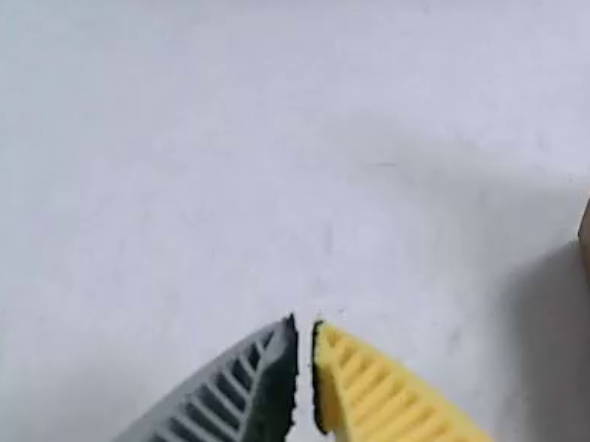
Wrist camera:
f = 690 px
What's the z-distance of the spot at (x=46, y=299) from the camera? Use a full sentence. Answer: By my estimate, the spot at (x=46, y=299) is 0.257 m from the camera.
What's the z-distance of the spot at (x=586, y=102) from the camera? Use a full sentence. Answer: By my estimate, the spot at (x=586, y=102) is 0.281 m from the camera.
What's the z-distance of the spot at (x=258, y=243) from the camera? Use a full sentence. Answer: By my estimate, the spot at (x=258, y=243) is 0.259 m from the camera.
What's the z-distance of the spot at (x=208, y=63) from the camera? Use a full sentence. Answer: By my estimate, the spot at (x=208, y=63) is 0.331 m from the camera.
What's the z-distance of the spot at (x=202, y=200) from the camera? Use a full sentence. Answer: By my estimate, the spot at (x=202, y=200) is 0.276 m from the camera.
